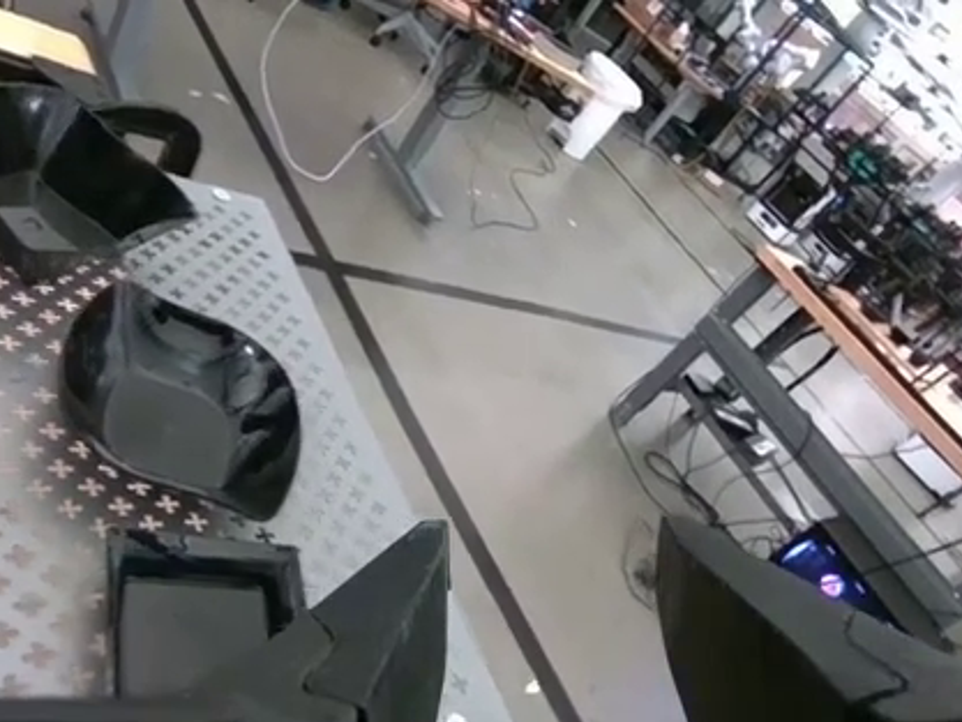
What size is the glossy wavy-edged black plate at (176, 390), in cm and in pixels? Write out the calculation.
Actual size ≈ 8.7 cm
Opposite edges: (63, 346), (298, 453)
Size in the image = √((298 − 63)² + (453 − 346)²) = 258 px
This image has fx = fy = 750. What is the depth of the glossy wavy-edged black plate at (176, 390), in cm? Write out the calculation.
Depth = focal length × actual size ÷ size in the image = 750 × 8.7 ÷ 258 = 25.3 cm
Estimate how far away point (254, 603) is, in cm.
25.3
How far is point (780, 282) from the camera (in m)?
2.374
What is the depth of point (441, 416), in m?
2.219
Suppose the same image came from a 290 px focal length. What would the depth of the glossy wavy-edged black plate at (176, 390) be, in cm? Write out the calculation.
Depth = focal length × actual size ÷ size in the image = 290 × 8.7 ÷ 258 = 9.8 cm
